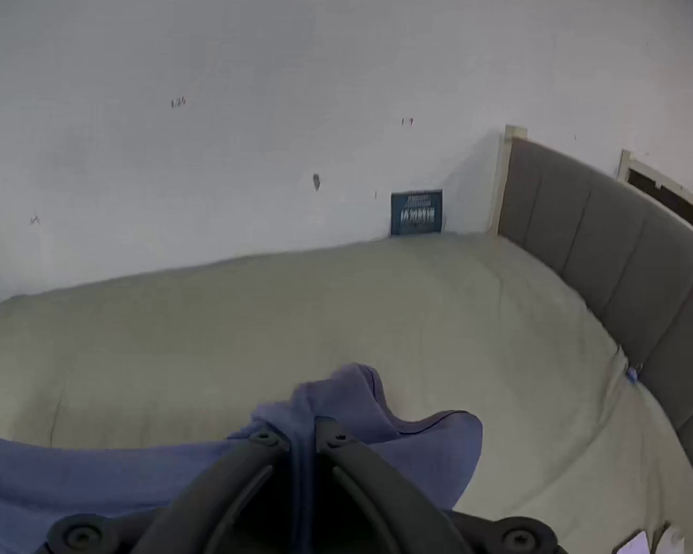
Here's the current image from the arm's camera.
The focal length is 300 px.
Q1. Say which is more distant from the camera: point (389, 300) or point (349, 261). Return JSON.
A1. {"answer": "point (349, 261)"}

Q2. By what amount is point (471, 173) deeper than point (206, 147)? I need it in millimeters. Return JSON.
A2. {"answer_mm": 201}

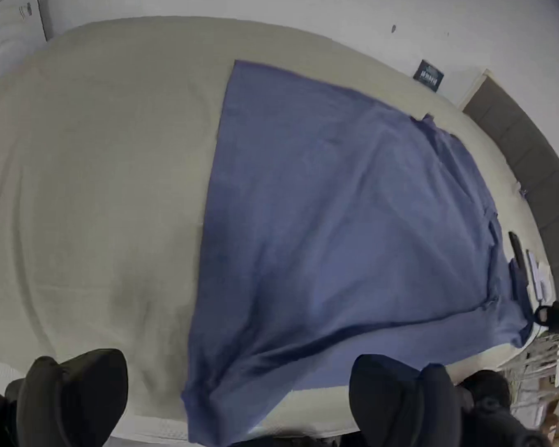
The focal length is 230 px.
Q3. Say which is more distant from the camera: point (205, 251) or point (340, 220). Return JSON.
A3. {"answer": "point (340, 220)"}

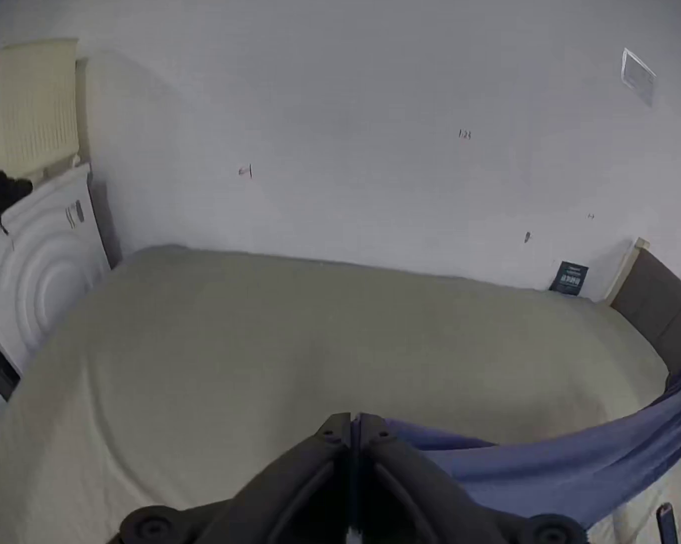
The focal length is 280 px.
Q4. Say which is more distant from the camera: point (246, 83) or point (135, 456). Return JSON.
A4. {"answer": "point (246, 83)"}

